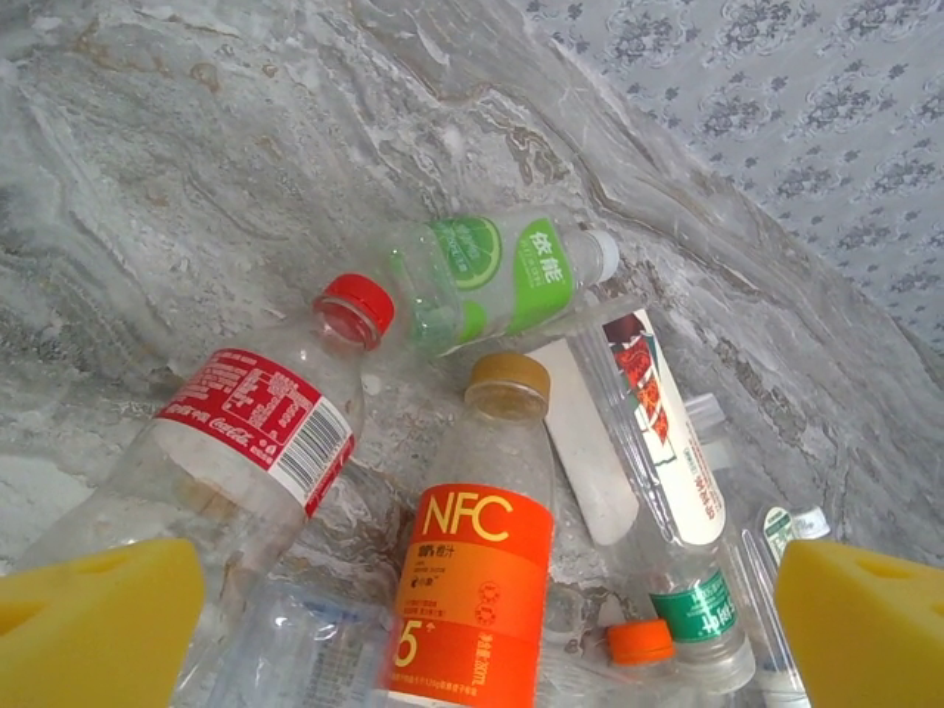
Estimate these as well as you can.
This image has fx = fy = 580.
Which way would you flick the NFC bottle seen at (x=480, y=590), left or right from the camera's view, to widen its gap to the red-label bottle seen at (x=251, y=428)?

right

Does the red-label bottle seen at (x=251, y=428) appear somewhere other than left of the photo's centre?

no

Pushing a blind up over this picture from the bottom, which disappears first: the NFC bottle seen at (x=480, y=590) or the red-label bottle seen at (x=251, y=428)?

the NFC bottle

